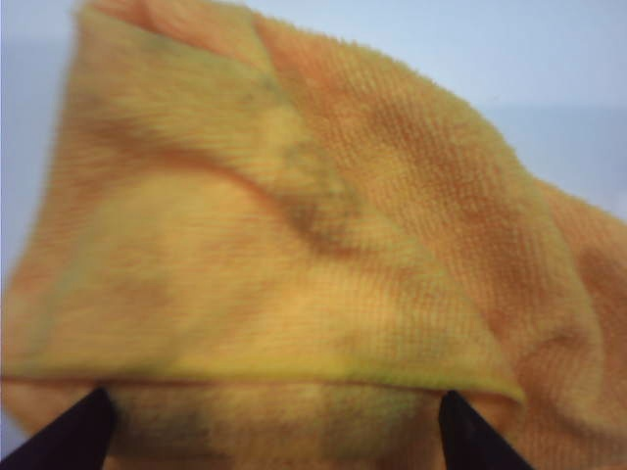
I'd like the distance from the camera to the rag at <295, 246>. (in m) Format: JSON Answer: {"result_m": 0.112}
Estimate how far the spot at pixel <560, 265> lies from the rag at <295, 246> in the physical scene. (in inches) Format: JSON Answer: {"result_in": 2.6}
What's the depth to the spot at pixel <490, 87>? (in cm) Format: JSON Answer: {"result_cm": 13.4}
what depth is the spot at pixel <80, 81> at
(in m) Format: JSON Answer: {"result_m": 0.110}
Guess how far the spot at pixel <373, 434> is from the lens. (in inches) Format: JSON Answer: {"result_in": 4.3}
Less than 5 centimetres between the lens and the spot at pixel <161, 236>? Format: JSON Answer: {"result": false}
